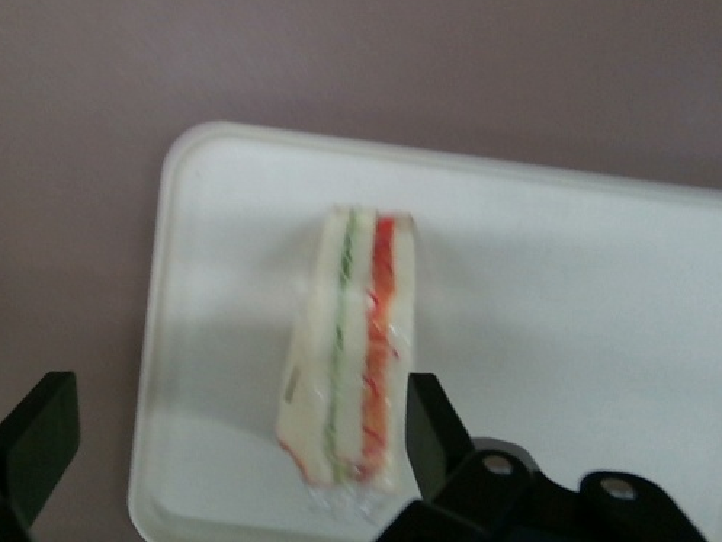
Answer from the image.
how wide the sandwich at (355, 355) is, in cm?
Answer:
6 cm
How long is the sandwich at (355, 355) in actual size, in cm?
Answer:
15 cm
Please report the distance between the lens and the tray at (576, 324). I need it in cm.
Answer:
33 cm
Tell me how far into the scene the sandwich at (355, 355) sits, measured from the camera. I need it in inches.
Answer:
11 in
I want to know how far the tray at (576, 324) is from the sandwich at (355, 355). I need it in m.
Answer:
0.15 m
